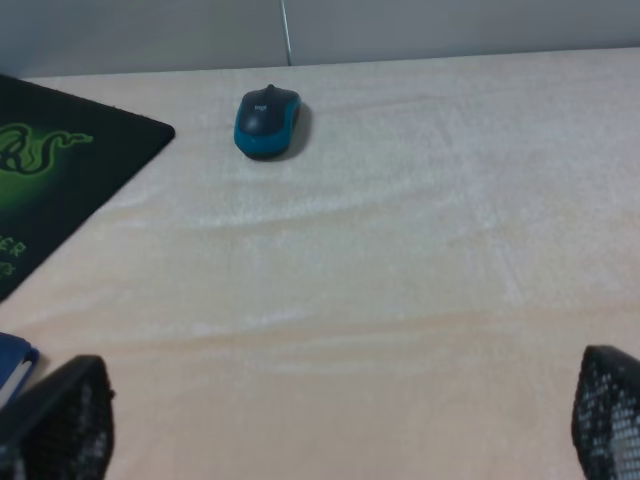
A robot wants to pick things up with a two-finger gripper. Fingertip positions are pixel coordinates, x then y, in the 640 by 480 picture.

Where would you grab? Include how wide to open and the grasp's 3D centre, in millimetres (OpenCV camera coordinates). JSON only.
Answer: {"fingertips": [[232, 125], [306, 128]], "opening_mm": 74, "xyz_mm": [-47, -113, 581]}

